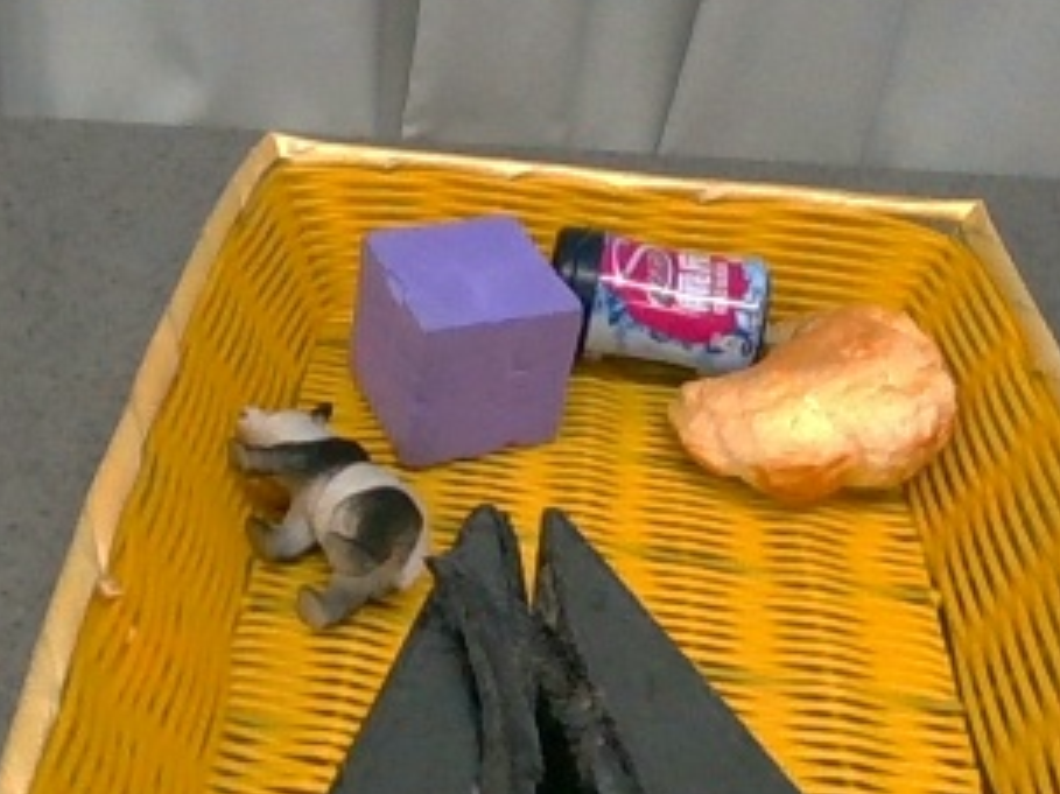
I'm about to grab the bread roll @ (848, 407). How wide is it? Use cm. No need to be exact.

Looks like 5 cm.

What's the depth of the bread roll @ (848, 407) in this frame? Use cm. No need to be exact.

About 44 cm from the camera.

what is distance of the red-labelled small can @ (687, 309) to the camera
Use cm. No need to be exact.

I'd say 50 cm.

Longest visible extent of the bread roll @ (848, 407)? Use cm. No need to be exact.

8 cm.

